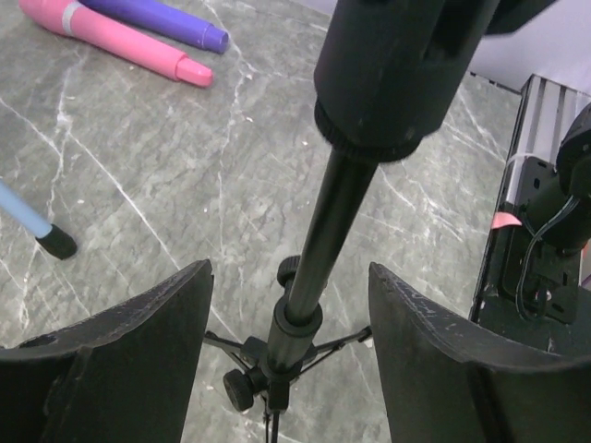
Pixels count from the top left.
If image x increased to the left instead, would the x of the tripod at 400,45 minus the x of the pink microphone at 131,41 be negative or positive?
Negative
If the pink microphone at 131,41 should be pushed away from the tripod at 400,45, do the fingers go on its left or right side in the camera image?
Right
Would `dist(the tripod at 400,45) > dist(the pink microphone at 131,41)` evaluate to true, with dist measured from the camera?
No
